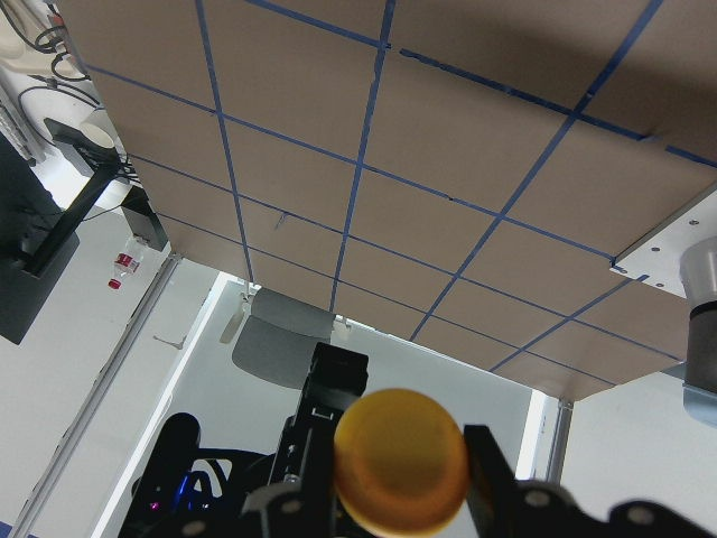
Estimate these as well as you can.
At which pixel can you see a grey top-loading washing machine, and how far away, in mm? I can't tell, because I don't see any grey top-loading washing machine.
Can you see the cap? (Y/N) Y
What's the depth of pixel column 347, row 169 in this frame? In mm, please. 859 millimeters, roughly.
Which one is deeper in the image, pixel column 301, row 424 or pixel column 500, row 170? Pixel column 500, row 170 is farther.
